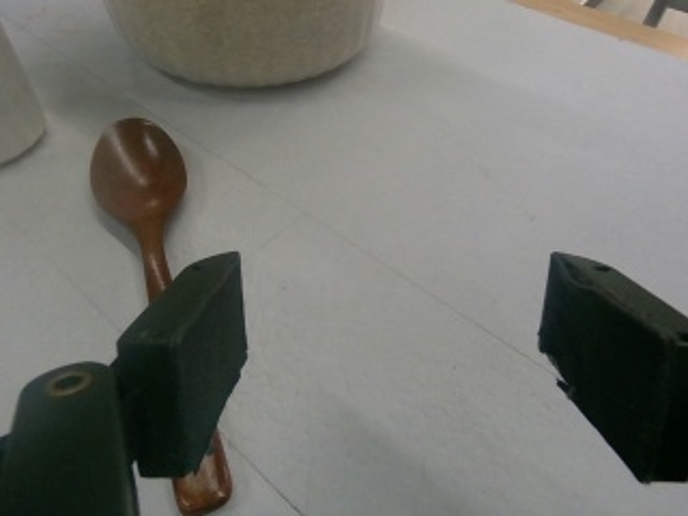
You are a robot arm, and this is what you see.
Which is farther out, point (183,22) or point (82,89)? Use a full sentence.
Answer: Of the pair point (183,22) and point (82,89), the one farther out is point (82,89).
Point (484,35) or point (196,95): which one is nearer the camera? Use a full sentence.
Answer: Comparing how far point (484,35) and point (196,95) are from the camera, the nearer is point (196,95).
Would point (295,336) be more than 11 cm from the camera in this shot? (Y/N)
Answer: Y
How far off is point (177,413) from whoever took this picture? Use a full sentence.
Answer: The distance between the lens and point (177,413) is 6.9 cm.
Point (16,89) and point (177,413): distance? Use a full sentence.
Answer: Between point (16,89) and point (177,413), the distance is 22.6 cm.
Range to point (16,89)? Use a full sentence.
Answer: In this image, the depth of point (16,89) is roughly 22.2 cm.
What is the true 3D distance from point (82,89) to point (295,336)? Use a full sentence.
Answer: The vector from point (82,89) to point (295,336) has a length of 21.6 cm.
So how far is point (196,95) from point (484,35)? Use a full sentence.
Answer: Between point (196,95) and point (484,35), the distance is 21.5 cm.
